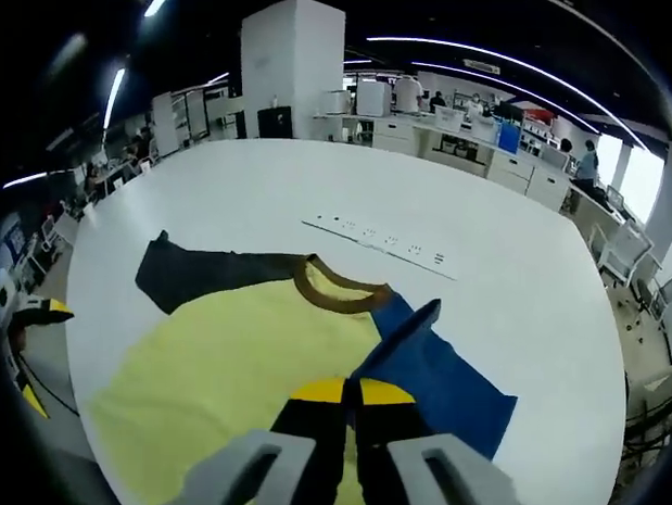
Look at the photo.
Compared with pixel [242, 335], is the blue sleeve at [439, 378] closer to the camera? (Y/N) Y
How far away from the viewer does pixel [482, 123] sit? Close to 152.0 cm.
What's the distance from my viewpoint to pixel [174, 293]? Pixel [174, 293] sits about 28.9 cm away.
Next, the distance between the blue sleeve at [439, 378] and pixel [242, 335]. I'd say 22.4 cm.
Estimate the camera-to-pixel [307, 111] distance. That's 237.2 cm.
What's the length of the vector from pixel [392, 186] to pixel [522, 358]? Around 49.0 cm.
